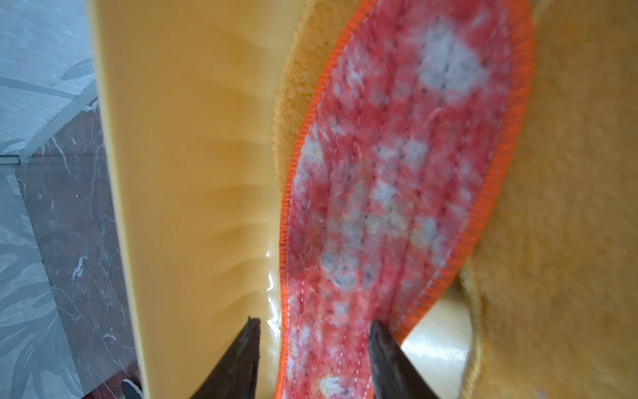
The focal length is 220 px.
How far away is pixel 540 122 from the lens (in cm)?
6.7

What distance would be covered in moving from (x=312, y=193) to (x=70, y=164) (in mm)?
378

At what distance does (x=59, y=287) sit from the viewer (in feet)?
1.466

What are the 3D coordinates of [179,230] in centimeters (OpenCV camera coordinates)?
(-5.9, 1.2, 10.1)

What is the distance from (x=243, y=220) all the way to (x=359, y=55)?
0.094 metres

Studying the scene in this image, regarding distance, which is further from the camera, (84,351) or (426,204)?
(84,351)

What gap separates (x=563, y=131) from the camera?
0.213ft

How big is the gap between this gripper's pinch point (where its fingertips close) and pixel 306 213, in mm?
46

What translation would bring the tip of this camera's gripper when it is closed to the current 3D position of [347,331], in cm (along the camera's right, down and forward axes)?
(1.6, 0.7, 1.0)

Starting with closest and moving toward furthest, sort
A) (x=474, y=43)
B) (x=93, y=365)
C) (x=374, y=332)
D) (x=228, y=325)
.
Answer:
(x=474, y=43), (x=374, y=332), (x=228, y=325), (x=93, y=365)

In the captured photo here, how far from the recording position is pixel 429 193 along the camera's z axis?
0.078 m

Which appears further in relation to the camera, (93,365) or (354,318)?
(93,365)

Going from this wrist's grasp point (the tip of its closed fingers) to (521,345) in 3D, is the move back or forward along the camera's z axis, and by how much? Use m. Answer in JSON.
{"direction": "back", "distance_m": 0.018}

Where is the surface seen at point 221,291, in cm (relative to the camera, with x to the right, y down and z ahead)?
(-5.1, 4.8, 12.7)

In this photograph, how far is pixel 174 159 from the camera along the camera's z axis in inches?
3.65

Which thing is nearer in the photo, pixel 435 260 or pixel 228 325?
pixel 435 260

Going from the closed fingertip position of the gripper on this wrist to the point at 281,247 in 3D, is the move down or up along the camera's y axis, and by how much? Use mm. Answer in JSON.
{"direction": "up", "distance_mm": 29}

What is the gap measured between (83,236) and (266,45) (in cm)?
39.4

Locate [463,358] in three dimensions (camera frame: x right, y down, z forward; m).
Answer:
(0.066, 0.064, 0.098)

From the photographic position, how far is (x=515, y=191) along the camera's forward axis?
7.3 centimetres

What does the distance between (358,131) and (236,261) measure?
3.74 inches

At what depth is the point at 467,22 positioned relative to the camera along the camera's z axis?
66 mm

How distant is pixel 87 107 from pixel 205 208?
25.3 cm

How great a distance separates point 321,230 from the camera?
0.103 meters

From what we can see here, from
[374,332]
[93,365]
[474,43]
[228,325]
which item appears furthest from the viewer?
[93,365]

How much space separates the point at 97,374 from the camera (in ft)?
1.384

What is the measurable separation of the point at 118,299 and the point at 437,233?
392 millimetres
